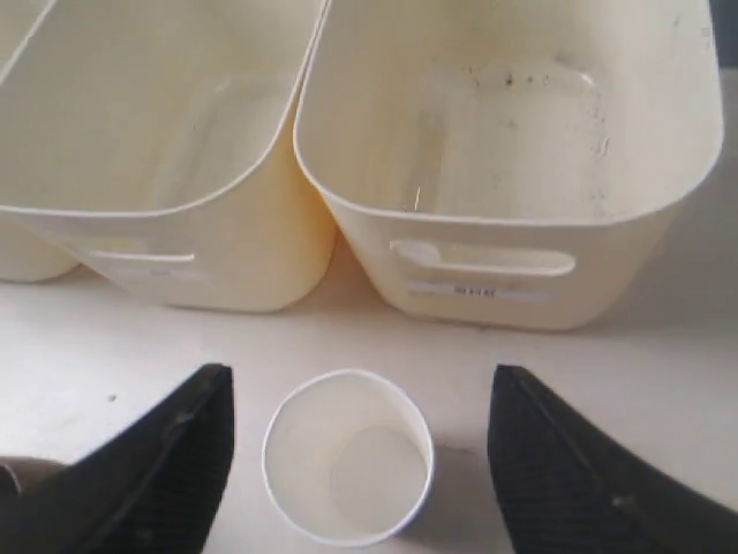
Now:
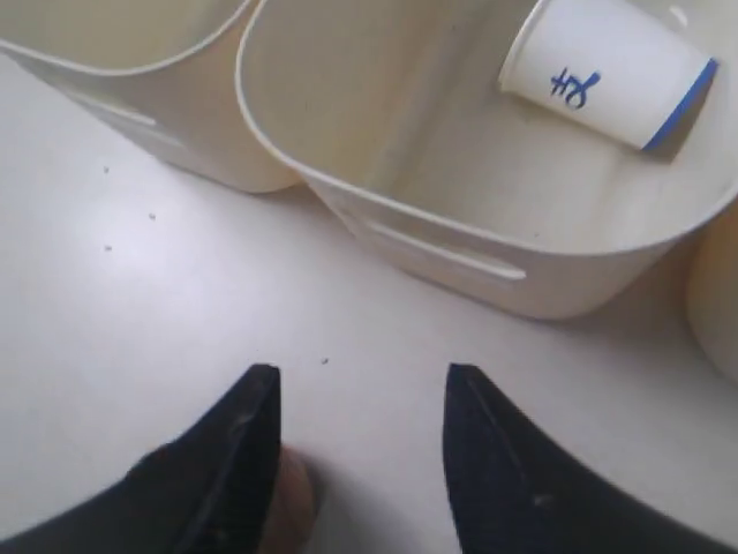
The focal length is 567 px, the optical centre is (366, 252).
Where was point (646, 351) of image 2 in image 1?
[351, 317]
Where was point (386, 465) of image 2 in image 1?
hidden
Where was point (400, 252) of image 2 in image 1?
[140, 284]
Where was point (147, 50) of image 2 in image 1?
out of view
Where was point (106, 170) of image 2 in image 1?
out of view
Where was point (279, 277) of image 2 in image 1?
[67, 347]
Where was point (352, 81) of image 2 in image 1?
[91, 173]
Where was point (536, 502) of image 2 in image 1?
on the gripper
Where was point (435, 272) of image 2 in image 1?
[179, 298]
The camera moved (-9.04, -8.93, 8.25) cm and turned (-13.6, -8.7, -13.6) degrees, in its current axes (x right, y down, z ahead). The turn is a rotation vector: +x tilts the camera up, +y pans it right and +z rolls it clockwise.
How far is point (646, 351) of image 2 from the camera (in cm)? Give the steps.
Match in image 1: (351, 317)
Lens distortion: small
Corrected for the turn = (351, 317) rotated by (13.6, 8.7, 13.6) degrees = (438, 188)
Disparity in x = 438 - 646 = -208 px
Pixels from centre = 438 - 366 = 72 px
Depth = (focal length * move right - pixels from centre * move ahead) / disparity = (567 * (-9.04) - 72 * 8.25) / (-208) = (-5125.68 - 594) / (-208) = -5719.68 / (-208) = 27.5 cm
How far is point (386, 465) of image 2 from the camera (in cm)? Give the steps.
Match in image 1: hidden, so can't triangulate
Estimated depth ≈ 28.9 cm
